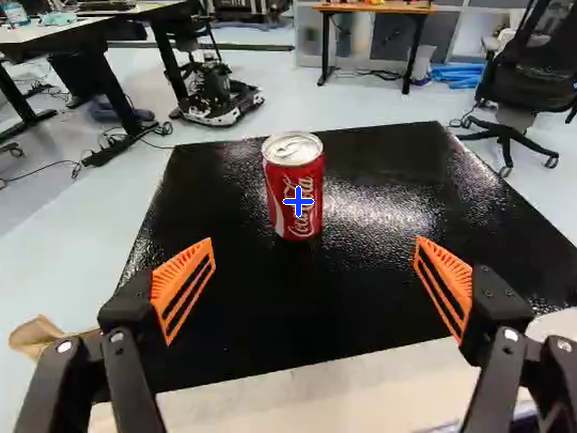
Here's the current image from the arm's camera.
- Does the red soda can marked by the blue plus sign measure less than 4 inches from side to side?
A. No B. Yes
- B. Yes
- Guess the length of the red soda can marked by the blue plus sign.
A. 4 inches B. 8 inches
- A. 4 inches
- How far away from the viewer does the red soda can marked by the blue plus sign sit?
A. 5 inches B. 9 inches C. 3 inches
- B. 9 inches
